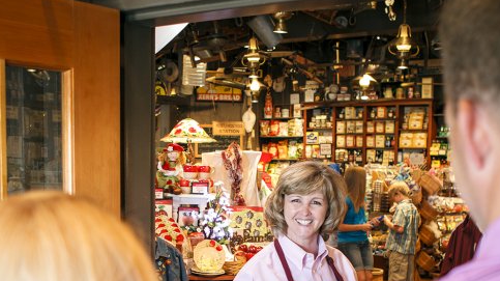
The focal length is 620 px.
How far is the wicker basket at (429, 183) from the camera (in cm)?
782.4
